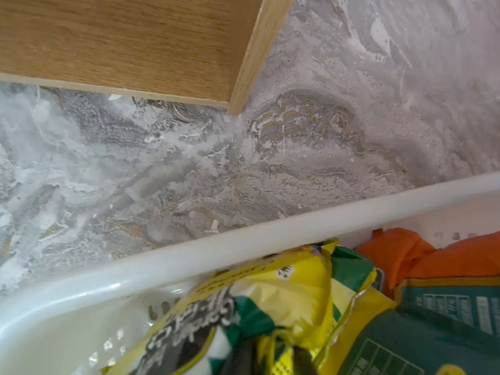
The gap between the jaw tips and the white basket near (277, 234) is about 4.8 centimetres.
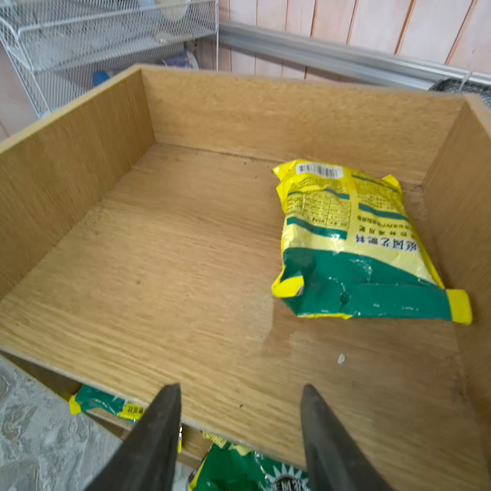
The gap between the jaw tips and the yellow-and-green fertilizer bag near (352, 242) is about 12.5 centimetres.
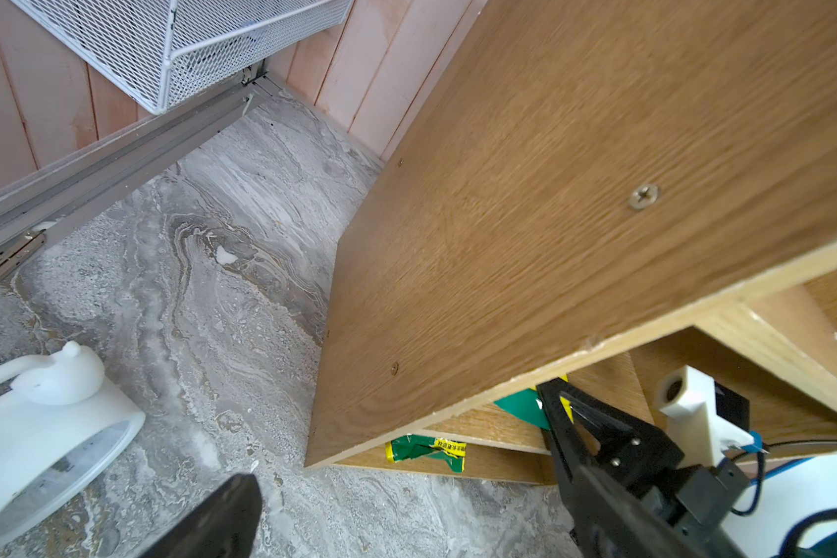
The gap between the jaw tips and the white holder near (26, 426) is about 20.6 centimetres.
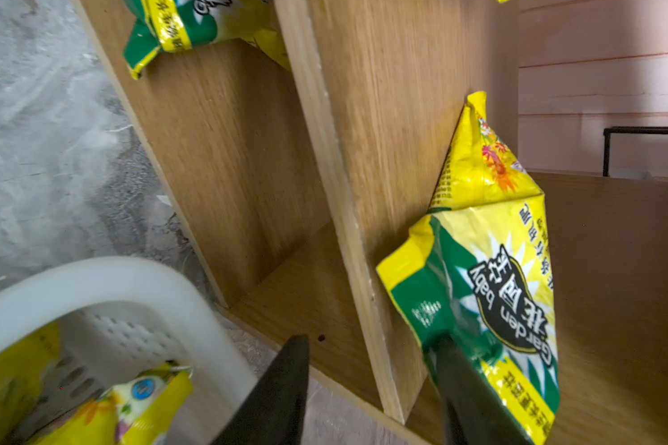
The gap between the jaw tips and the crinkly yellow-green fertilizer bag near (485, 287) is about 5.0 centimetres.
